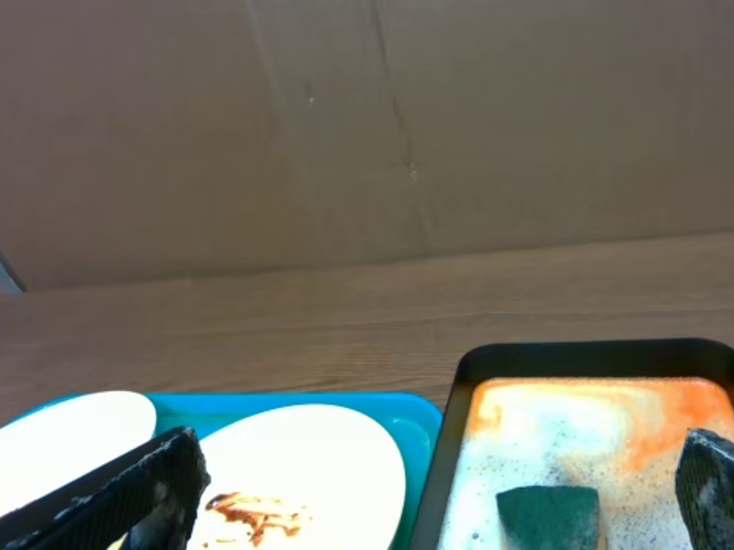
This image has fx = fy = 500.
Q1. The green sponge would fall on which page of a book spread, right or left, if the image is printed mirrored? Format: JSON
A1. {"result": "left"}

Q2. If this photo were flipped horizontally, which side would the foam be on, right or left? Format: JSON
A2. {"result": "left"}

